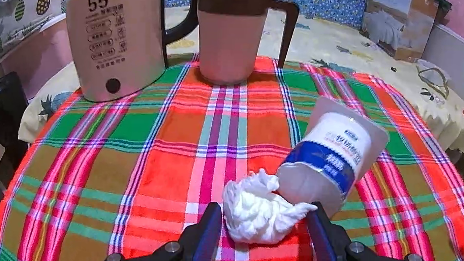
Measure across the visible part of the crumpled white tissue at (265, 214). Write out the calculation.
Actual size ≈ 4.1 cm
Endpoints: (234, 181), (285, 235)
Size in pixels = √((285 - 234)² + (235 - 181)²) = 74 px
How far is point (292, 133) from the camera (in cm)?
20.0
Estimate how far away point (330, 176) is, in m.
0.11
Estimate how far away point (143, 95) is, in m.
0.21
